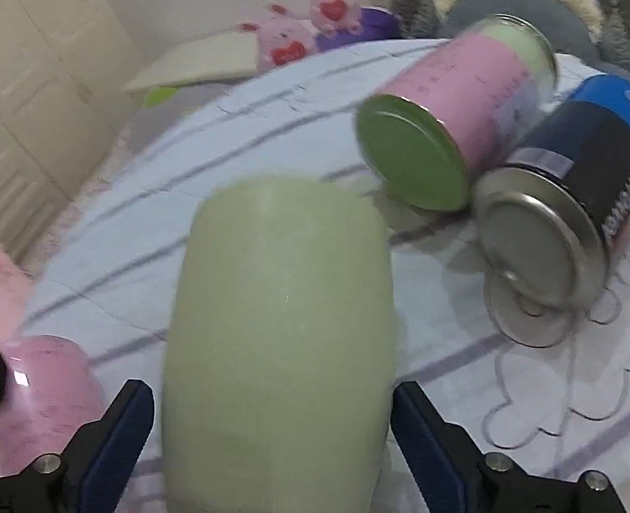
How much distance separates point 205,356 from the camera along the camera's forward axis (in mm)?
93

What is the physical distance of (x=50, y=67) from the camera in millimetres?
1269

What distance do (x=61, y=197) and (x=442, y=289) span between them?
1853 mm

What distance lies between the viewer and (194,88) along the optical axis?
41.34 inches

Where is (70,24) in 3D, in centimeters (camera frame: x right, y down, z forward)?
(-108.7, -113.0, 127.4)

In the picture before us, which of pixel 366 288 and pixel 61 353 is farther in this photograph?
pixel 61 353

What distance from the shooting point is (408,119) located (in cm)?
14.9

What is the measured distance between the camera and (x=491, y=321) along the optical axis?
144mm

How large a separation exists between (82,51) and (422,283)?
1.932 m

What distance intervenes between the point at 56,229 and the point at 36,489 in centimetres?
141.4

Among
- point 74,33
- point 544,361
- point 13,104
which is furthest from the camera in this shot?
point 74,33

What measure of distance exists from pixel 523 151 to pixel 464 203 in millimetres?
43

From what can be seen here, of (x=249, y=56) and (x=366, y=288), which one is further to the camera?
(x=249, y=56)

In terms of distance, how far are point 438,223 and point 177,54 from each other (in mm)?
1582

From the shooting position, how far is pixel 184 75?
1.138 m

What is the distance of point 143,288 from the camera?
0.206 m

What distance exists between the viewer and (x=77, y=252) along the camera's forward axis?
0.825 ft

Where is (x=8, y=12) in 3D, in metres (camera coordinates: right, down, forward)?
(-1.257, -1.114, 0.988)

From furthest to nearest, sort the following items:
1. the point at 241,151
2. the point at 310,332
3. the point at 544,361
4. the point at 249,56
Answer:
the point at 249,56, the point at 241,151, the point at 544,361, the point at 310,332

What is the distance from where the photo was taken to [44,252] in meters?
1.088

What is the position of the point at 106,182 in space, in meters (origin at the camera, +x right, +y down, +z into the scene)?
(-0.720, -0.273, 1.181)

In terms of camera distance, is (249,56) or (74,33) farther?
(74,33)

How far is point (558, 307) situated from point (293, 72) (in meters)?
0.300
